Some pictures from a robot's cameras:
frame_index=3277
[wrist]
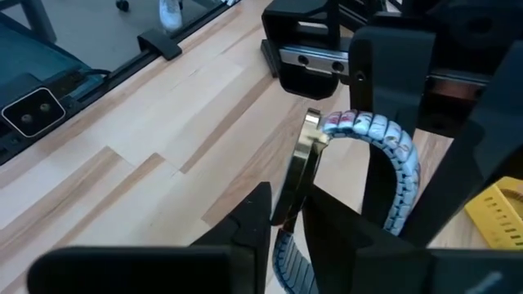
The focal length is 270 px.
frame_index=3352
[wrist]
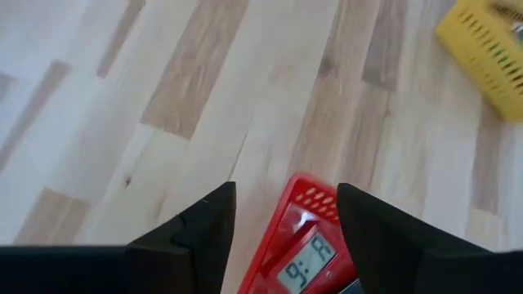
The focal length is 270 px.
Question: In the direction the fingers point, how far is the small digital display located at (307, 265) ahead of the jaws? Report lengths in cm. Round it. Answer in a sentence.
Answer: The small digital display located at (307, 265) lies ahead of the gripper tips, along the gripper axis, by 6 centimeters.

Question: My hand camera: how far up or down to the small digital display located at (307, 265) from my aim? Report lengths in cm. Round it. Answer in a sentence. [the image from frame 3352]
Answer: On the wrist cam picture, the small digital display located at (307, 265) is away from where the fingers aim, vertically, by 10 centimeters down.

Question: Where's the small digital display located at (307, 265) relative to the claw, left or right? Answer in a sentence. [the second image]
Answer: To center on the small digital display located at (307, 265), the arm must translate right.

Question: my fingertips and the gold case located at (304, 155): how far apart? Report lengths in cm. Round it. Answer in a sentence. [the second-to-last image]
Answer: From the fingertips, the distance to the gold case located at (304, 155) comes to 3 centimeters.

